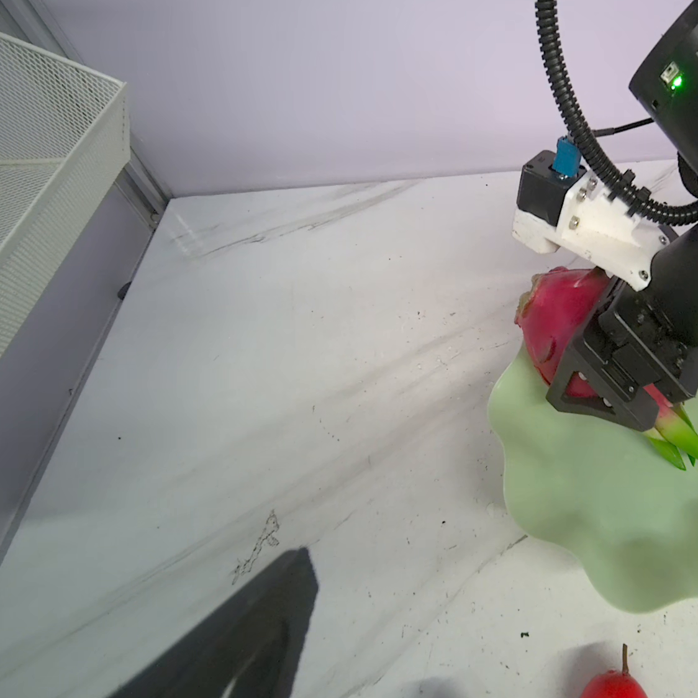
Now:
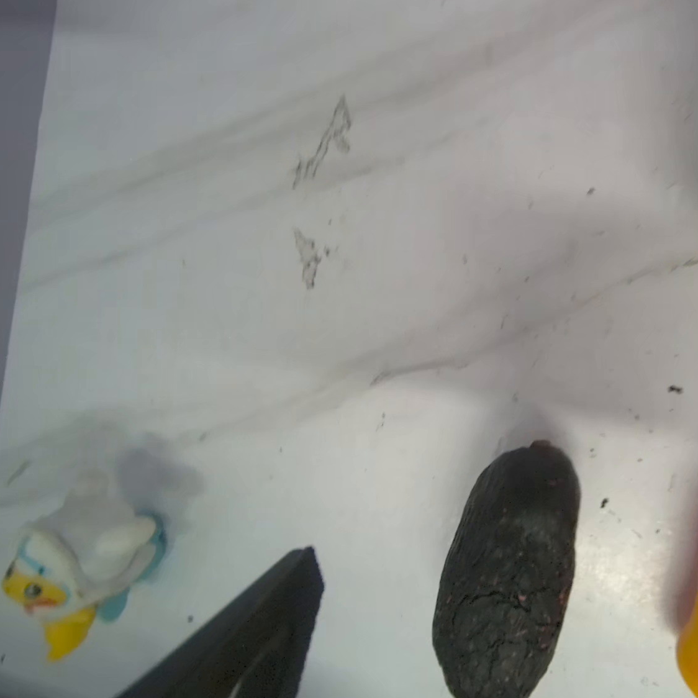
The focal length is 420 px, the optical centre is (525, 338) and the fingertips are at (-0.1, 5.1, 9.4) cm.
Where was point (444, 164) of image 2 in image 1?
[348, 533]
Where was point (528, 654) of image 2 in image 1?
out of view
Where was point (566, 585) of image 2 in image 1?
out of view
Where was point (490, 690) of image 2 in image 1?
out of view
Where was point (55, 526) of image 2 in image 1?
out of view
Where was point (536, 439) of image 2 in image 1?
out of view
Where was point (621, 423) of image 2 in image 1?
[498, 676]
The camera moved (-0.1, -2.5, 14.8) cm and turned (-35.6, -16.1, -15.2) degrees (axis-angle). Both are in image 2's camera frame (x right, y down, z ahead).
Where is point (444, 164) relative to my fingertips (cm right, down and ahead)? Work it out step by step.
Same point in image 1: (348, 533)
Lens distortion: small, but non-square pixels can throw off triangulation
Depth by eye: about 20.0 cm
Right of the camera: about -3.8 cm
Down from the camera: about -7.8 cm
From the fingertips = (right, down, depth) - fingertips = (-3.8, -7.8, 20.0) - (-0.1, 5.1, 9.4) = (-3.7, -12.9, 10.6) cm
Would the fingertips close on that exact spot? no
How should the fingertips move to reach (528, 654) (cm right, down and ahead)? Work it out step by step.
Same point in image 1: out of view, so can't triangulate
Depth by eye: about 14.3 cm
Right of the camera: about 0.1 cm
Down from the camera: about 10.1 cm
From the fingertips = (right, down, depth) - fingertips = (0.1, 10.1, 14.3) - (-0.1, 5.1, 9.4) = (0.2, 5.0, 4.9) cm
Would the fingertips close on that exact spot? no
